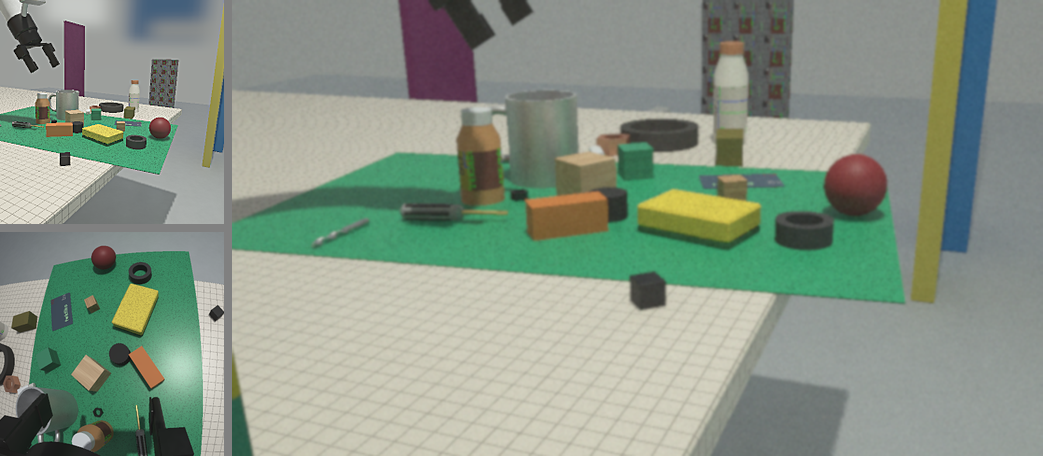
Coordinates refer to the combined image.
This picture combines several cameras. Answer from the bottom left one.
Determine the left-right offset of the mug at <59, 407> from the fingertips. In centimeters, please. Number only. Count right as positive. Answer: -8.7
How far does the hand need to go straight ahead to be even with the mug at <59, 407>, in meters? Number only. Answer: 0.095
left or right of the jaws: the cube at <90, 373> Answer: left
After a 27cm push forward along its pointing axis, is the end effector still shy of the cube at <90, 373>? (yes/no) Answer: No.
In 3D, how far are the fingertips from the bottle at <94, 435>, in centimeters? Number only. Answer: 11.4
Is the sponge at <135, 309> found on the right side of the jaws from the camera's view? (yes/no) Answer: Yes.
